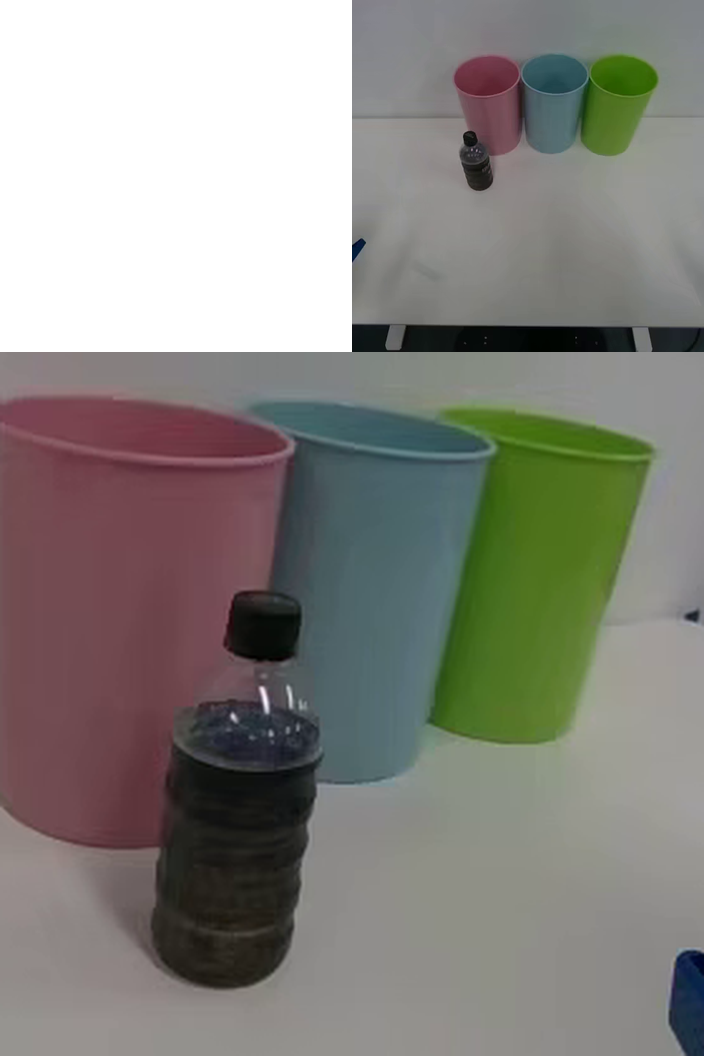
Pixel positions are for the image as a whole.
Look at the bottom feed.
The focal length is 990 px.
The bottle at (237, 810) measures 2.6 inches across.
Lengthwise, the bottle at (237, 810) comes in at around 7.3 inches.
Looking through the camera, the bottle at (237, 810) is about 16.5 inches away.
